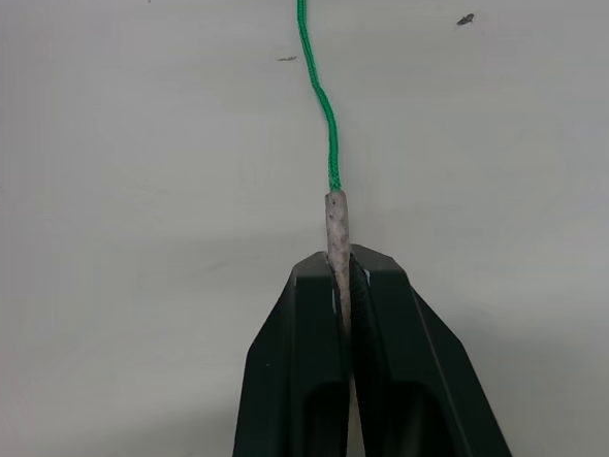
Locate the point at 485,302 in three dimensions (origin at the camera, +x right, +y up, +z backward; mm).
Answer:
(44, -18, -98)

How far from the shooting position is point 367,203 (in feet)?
0.35

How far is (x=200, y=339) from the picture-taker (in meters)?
0.10

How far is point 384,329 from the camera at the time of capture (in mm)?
65

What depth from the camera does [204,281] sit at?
0.10m

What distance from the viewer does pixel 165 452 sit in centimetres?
8.7

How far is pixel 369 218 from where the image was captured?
0.10 m

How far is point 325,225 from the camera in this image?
0.11 m

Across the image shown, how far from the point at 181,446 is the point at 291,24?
12.6 cm

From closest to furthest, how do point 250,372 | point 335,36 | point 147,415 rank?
point 250,372
point 147,415
point 335,36

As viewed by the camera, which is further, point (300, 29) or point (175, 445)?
point (300, 29)

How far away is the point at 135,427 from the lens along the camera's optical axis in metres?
0.09

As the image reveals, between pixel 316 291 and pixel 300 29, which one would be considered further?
pixel 300 29

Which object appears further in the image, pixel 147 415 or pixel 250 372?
pixel 147 415

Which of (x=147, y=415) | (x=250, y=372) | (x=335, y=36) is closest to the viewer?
(x=250, y=372)

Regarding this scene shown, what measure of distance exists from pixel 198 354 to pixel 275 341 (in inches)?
1.41

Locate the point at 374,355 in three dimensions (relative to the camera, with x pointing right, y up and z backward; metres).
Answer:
(0.011, -0.020, -0.064)

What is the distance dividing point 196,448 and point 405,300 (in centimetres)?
5.7

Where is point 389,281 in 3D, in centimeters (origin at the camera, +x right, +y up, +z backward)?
(1.5, -1.0, -7.3)

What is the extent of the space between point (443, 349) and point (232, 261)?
58 mm

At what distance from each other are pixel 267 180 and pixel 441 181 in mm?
47

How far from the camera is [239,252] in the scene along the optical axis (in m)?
0.10

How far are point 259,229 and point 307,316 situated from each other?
0.145 feet
